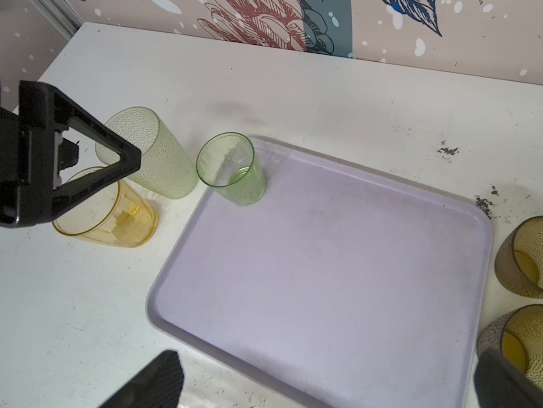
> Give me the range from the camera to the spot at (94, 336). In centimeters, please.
43.4 centimeters
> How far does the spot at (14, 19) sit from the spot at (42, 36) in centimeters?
4.8 centimeters
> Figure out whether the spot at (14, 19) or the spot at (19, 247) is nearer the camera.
The spot at (19, 247)
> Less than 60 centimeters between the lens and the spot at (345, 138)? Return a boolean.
True
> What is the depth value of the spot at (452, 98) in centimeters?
41.2 centimeters
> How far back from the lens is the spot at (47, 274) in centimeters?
49.1 centimeters
